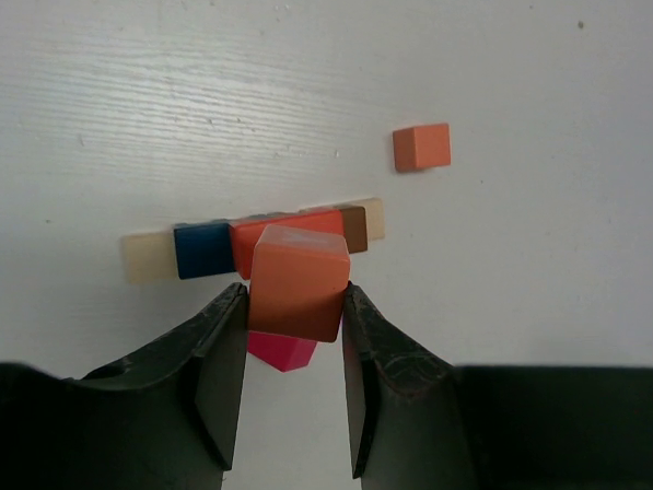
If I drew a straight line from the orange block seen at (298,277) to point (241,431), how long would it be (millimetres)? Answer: about 231mm
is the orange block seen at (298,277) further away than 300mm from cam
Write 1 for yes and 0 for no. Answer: 0
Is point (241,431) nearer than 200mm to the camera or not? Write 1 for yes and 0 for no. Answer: 0
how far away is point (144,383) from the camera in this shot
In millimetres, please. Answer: about 63mm
